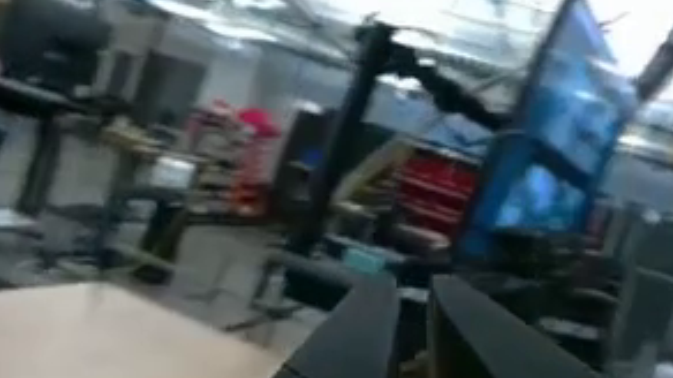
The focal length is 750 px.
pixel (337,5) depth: 14.1 ft
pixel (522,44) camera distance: 13.7 ft
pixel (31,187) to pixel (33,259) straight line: 2.6 ft
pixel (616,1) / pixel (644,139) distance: 2.6 ft
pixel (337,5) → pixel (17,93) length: 6.0 ft
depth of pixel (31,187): 14.2 ft
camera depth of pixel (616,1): 12.8 ft
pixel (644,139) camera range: 13.5 ft
